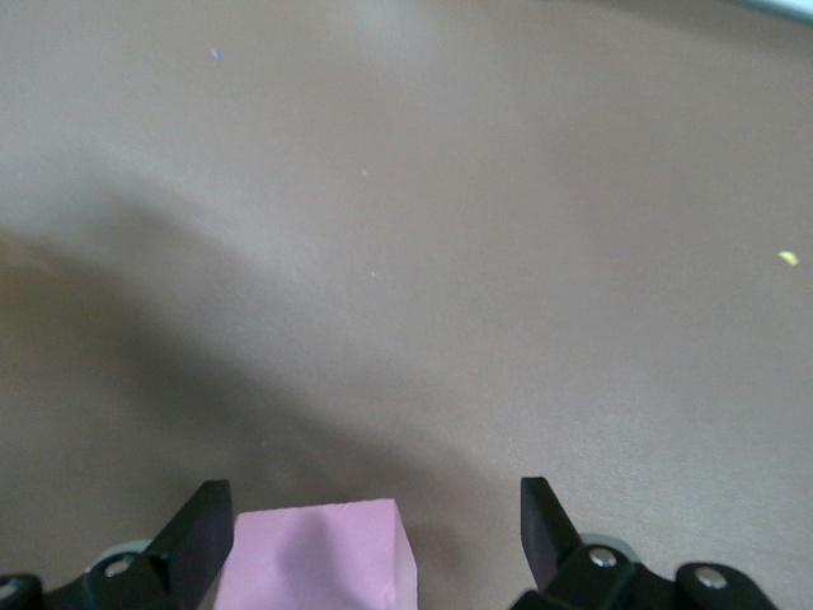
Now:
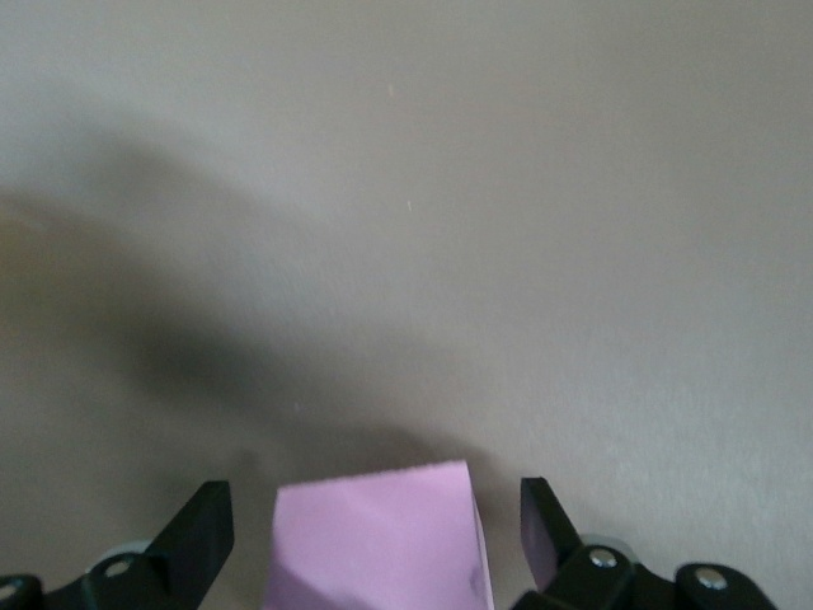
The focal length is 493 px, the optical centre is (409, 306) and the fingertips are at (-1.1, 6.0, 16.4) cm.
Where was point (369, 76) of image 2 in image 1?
[345, 160]
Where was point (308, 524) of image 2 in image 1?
[261, 545]
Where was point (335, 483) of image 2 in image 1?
[287, 511]
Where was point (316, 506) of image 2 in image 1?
[270, 529]
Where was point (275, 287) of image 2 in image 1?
[254, 336]
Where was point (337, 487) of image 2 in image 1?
[288, 513]
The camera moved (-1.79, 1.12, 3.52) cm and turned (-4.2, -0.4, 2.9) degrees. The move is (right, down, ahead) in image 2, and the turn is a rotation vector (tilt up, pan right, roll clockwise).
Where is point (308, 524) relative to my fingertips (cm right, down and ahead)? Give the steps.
In image 1: (261, 545)
Lens distortion: small
Corrected for the turn = (261, 545) rotated by (4.2, 0.4, -2.9) degrees = (280, 508)
Shift in x = 280 - 308 = -28 px
Pixels from centre = 280 - 409 = -129 px
Depth = (focal length × move right - pixels from centre × move ahead) / shift = (493 × (-1.79) - (-129) × 3.52) / (-28) = (-882.47 - (-454.08)) / (-28) = -428.39 / (-28) = 15.3 cm
Right of the camera = (x - centre x) × depth / focal length = (308 - 409) × 15.3 / 493 = -3.1 cm
Down from the camera = (y - centre y) × depth / focal length = (524 - 306) × 15.3 / 493 = 6.8 cm
Offset = (right, down, depth) - fingertips = (-3.1, 6.8, 15.3) - (-1.1, 6.0, 16.4) = (-2.0, 0.8, -1.1) cm
Is that point where the fingertips would close? maybe
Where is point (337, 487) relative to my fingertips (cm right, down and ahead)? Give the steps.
In image 1: (288, 513)
Lens distortion: small
Corrected for the turn = (288, 513) rotated by (4.2, 0.4, -2.9) degrees = (304, 477)
Shift in x = 304 - 337 = -33 px
Pixels from centre = 304 - 409 = -105 px
Depth = (focal length × move right - pixels from centre × move ahead) / shift = (493 × (-1.79) - (-105) × 3.52) / (-33) = (-882.47 - (-369.6)) / (-33) = -512.87 / (-33) = 15.5 cm
Right of the camera = (x - centre x) × depth / focal length = (337 - 409) × 15.5 / 493 = -2.3 cm
Down from the camera = (y - centre y) × depth / focal length = (487 - 306) × 15.5 / 493 = 5.7 cm
Offset = (right, down, depth) - fingertips = (-2.3, 5.7, 15.5) - (-1.1, 6.0, 16.4) = (-1.2, -0.3, -0.9) cm
Is that point where the fingertips would close? yes
